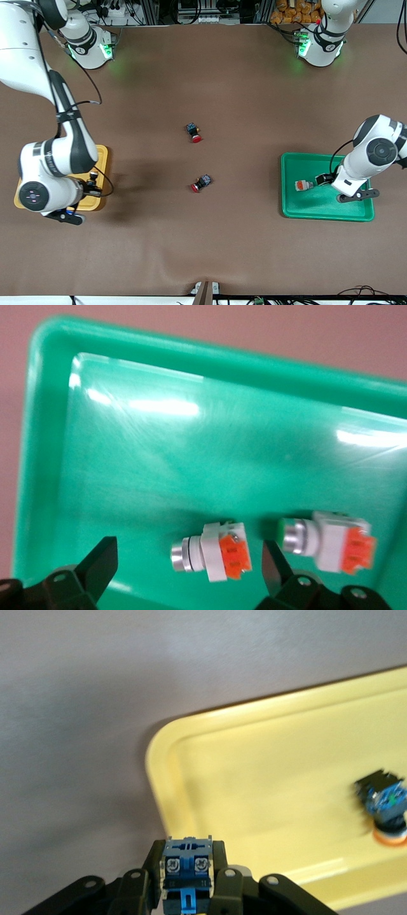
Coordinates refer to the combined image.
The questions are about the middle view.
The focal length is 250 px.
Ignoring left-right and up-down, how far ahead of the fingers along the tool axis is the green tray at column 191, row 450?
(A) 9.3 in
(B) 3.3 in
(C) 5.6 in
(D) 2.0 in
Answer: (D) 2.0 in
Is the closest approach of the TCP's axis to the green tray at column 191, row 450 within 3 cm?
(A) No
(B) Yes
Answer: (A) No
